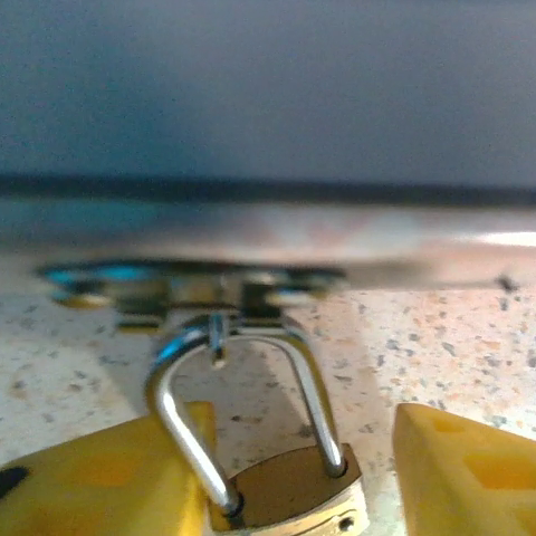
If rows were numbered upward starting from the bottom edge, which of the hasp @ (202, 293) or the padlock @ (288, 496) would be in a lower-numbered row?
the padlock
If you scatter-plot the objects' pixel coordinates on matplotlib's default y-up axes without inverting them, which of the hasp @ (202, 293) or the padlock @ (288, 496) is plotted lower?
the hasp
